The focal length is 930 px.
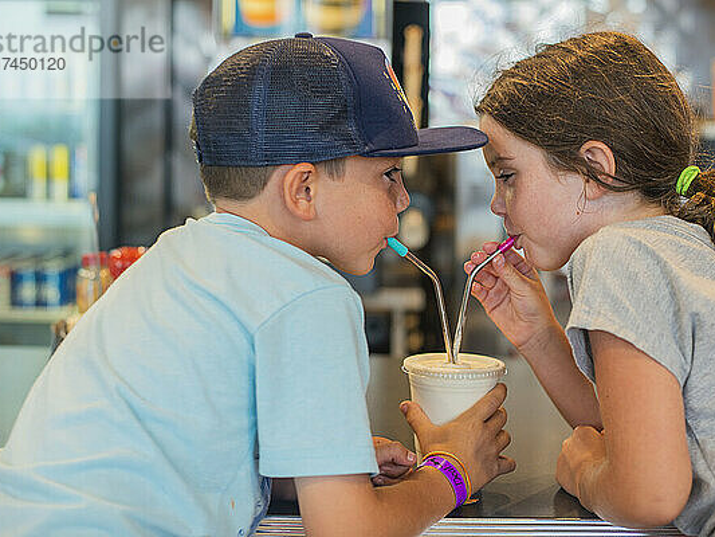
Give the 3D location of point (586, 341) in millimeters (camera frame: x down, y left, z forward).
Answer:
(79, -248, 1003)

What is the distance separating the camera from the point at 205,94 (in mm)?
964

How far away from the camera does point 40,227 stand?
120 inches

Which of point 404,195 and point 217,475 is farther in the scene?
point 404,195

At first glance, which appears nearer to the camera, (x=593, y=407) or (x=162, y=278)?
(x=162, y=278)

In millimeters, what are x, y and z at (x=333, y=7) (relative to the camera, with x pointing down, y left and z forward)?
(-834, 77, 2982)

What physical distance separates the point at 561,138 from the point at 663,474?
1.32 feet

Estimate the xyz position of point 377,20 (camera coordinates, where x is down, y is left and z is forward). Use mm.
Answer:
(-785, -64, 2956)

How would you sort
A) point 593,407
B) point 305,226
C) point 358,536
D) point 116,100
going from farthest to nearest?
point 116,100
point 593,407
point 305,226
point 358,536

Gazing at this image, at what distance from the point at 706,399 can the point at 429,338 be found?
2134 mm

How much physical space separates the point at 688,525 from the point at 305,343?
1.37ft

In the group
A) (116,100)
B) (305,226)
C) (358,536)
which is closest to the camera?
(358,536)

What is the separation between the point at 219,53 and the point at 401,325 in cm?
105

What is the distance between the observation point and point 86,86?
2939 millimetres

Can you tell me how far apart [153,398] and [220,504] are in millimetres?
115

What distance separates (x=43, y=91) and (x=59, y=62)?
868 millimetres

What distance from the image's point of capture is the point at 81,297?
1.49m

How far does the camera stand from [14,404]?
1316 mm

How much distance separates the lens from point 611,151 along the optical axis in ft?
3.45

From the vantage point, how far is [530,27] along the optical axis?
10.1 feet

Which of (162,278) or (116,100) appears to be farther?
(116,100)

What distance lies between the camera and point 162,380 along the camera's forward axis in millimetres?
848

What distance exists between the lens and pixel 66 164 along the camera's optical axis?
2.99 meters
